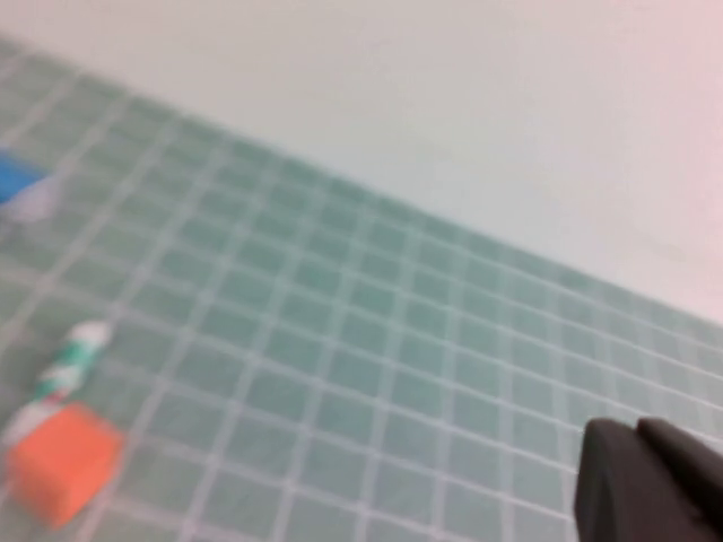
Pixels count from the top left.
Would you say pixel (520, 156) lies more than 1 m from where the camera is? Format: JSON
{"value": false}

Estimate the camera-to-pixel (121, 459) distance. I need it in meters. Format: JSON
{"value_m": 0.390}

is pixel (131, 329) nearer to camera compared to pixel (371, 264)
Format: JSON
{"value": true}

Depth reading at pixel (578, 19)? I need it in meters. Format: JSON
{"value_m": 0.545}

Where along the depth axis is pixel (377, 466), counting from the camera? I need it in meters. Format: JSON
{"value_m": 0.448}

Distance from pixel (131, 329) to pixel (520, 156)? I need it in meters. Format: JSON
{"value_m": 0.377}

